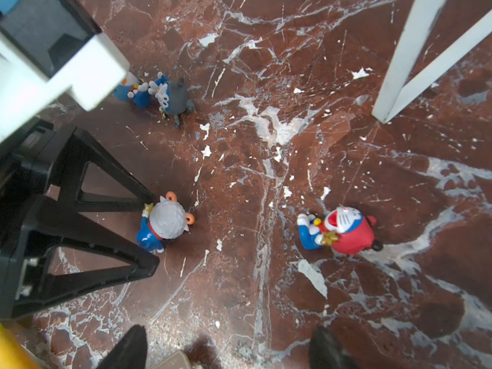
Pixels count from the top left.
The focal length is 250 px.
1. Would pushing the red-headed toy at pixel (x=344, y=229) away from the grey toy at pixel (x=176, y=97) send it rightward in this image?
yes
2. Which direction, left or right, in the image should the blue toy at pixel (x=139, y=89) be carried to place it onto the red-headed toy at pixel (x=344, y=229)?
right
